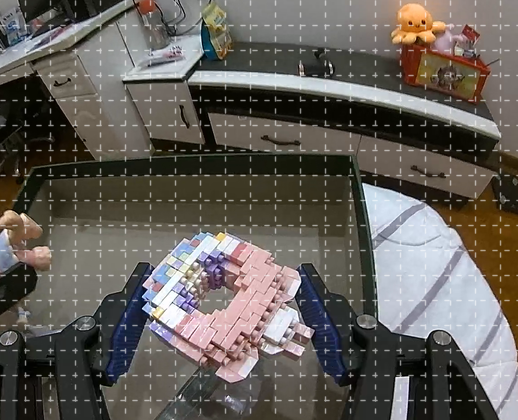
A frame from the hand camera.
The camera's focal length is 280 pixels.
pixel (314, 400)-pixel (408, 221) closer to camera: Pixel (314, 400)
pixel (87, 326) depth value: 7 centimeters
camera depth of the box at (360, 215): 16 centimeters
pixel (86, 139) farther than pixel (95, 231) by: 91 centimeters
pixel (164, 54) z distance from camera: 97 centimeters
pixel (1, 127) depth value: 105 centimeters
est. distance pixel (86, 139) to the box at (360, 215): 136 centimeters
